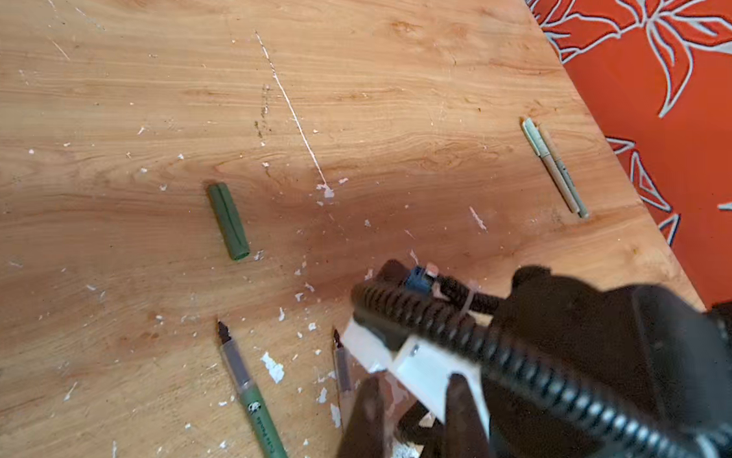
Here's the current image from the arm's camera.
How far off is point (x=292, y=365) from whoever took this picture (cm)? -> 32.9 centimetres
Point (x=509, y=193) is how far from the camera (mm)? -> 515 millimetres
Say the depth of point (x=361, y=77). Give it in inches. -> 18.7 inches
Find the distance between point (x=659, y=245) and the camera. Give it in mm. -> 636 millimetres
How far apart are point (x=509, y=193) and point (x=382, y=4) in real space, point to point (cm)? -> 28.5 centimetres
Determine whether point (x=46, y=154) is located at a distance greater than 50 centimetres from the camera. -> No
